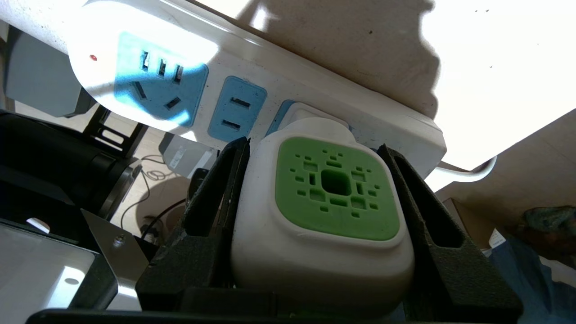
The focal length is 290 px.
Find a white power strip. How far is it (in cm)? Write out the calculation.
Location: (174, 69)
Opposite edges: (69, 29), (441, 157)
Span in the image = sqrt((441 - 69)^2 + (157 - 29)^2) = 393 px
True span: about 16.9 cm
Distance from the camera = focal length * true span / span in the image = 290 * 16.9 / 393 = 12.5 cm
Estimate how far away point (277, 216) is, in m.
0.07
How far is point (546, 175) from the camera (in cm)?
118.1
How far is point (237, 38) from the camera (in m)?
0.12
